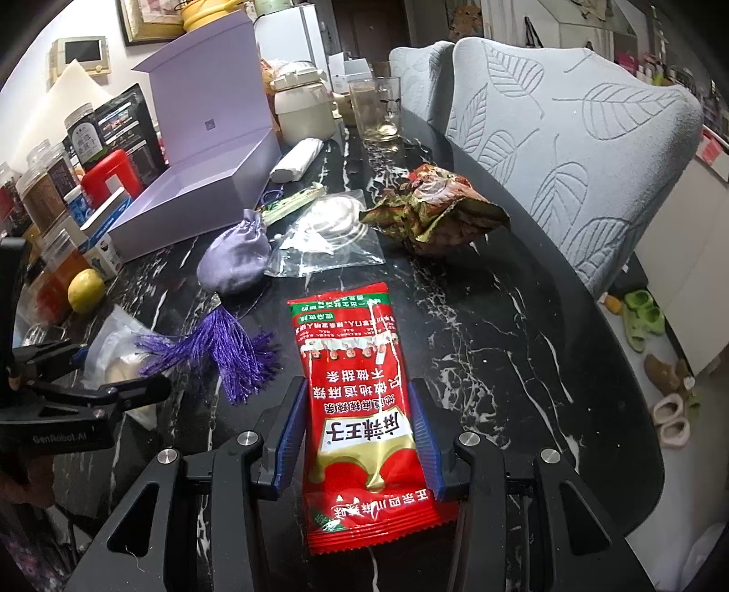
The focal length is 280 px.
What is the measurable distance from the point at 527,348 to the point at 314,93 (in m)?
0.45

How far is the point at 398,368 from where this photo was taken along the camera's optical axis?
121mm

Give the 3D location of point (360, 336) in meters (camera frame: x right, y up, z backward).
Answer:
(0.000, -0.012, -0.131)

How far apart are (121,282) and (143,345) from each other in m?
0.21

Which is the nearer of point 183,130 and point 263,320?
point 263,320

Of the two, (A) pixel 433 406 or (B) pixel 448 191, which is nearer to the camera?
(A) pixel 433 406

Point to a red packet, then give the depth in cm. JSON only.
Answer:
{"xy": [359, 410], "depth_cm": 10.9}

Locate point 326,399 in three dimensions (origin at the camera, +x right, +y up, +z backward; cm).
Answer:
(-1.3, -3.7, -11.2)

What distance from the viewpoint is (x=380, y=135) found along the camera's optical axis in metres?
0.38

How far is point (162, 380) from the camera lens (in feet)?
0.47

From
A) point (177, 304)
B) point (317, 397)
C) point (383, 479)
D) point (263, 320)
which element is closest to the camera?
point (383, 479)

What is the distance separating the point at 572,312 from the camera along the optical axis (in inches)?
5.97

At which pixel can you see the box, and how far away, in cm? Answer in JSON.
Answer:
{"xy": [196, 195], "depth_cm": 24.7}

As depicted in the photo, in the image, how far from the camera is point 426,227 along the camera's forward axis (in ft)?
0.53

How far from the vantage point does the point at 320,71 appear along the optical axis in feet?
1.09

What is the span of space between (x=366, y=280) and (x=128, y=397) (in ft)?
0.57

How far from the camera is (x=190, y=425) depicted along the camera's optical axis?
0.14m

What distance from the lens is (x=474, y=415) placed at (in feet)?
0.41

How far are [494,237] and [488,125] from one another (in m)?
0.27
